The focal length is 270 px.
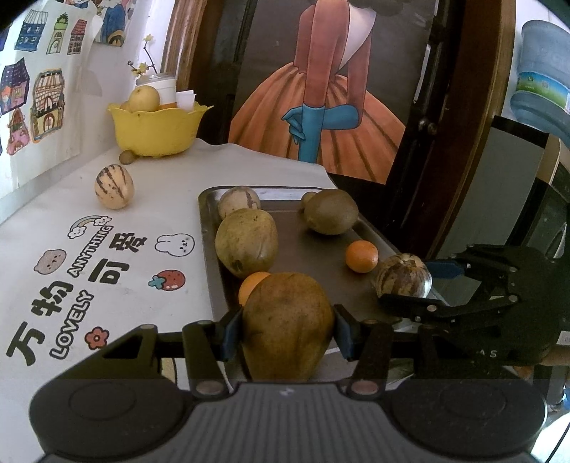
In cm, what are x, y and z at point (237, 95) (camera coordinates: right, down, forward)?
(-15.1, -46.9, 71.1)

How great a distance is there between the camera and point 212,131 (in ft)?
2.519

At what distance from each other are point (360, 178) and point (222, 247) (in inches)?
32.67

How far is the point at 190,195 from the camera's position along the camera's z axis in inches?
13.27

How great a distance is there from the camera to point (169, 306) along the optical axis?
0.585 feet

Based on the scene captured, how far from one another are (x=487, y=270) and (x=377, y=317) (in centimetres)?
10.6

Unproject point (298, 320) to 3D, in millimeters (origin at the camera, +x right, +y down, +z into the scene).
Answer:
(5, 33, 117)

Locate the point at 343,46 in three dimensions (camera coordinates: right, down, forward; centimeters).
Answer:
(17.9, -63.4, 64.4)

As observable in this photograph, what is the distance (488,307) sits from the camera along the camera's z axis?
131 millimetres

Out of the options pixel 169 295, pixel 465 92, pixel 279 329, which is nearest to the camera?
pixel 279 329

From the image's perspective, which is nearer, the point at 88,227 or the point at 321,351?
the point at 321,351

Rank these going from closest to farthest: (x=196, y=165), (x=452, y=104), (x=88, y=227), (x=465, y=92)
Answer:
(x=88, y=227), (x=196, y=165), (x=465, y=92), (x=452, y=104)

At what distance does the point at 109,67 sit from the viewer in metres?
0.336

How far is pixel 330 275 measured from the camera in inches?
9.88

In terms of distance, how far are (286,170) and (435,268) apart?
0.370 metres

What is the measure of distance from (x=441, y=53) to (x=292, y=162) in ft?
2.518

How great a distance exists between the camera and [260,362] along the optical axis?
0.389ft

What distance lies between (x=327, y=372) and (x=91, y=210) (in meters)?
0.309

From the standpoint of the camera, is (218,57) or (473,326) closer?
(473,326)

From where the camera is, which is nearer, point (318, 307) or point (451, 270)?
point (318, 307)

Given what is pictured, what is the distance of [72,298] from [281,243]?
21.2cm

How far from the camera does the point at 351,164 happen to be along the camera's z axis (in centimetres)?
88.6

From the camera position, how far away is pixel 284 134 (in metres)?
0.801
